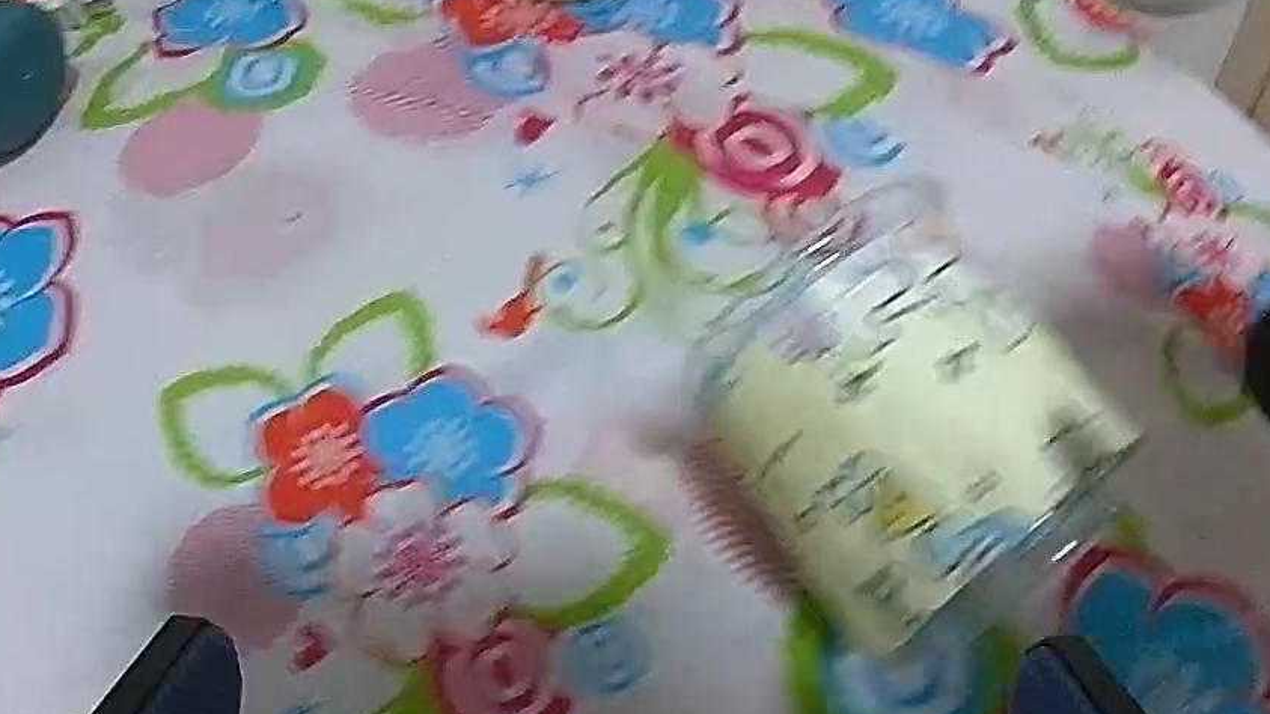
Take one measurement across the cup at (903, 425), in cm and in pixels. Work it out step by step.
True size ≈ 6.4 cm
Endpoints: (773, 537), (1032, 316)
Size in the image = √((1032 − 773)² + (537 − 316)²) = 340 px
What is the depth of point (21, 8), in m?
0.276
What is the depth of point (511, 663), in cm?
18.4
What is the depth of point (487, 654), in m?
0.185
